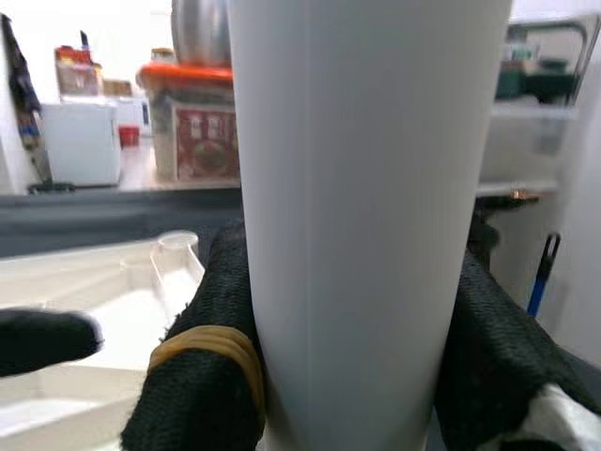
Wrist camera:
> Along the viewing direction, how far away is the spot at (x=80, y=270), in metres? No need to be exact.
0.44 m
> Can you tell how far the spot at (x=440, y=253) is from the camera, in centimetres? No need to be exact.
6 cm
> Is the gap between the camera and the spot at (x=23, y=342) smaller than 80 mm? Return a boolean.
False
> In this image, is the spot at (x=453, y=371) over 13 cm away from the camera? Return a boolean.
False
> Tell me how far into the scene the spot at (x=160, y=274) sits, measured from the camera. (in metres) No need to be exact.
0.47 m
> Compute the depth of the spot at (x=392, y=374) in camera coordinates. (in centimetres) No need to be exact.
6 cm
